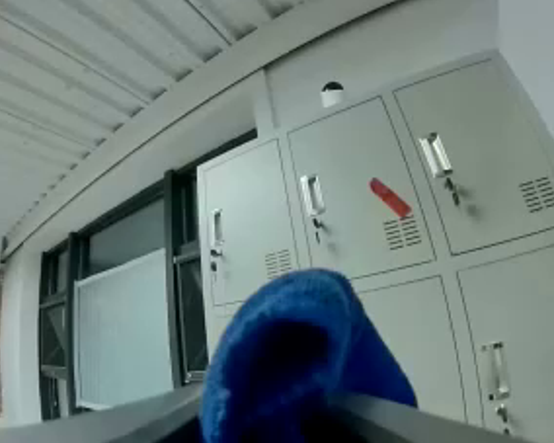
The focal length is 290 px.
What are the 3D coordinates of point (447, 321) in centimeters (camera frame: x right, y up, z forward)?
(32.3, -18.2, 49.5)

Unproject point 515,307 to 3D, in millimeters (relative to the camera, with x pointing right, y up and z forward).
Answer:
(437, -148, 444)

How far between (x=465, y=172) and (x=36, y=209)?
3.86 metres

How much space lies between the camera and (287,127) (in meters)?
0.80

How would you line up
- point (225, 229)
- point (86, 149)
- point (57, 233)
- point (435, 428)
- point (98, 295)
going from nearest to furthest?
point (435, 428)
point (225, 229)
point (86, 149)
point (98, 295)
point (57, 233)

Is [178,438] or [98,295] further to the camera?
[98,295]

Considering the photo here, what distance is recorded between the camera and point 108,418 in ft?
0.21

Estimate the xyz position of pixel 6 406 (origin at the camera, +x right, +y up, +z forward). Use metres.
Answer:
(-3.569, -2.402, 2.575)

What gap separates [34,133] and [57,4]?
3.870 feet

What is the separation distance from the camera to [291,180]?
0.74 meters

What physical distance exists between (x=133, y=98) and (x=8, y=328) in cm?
358.9

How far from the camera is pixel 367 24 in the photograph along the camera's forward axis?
1.35m

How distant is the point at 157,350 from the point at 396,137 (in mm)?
2014

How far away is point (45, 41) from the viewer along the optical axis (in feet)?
4.21

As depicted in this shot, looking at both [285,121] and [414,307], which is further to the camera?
[285,121]

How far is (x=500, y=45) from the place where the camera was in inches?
38.16

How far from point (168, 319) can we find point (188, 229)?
2.146 feet

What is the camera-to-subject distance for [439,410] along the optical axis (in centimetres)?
44.9

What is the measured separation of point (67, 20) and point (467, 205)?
1958 mm

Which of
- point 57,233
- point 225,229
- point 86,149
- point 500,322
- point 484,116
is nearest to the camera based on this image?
point 500,322

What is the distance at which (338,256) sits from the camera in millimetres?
632

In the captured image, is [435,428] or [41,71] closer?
[435,428]

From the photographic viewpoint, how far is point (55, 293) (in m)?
3.08
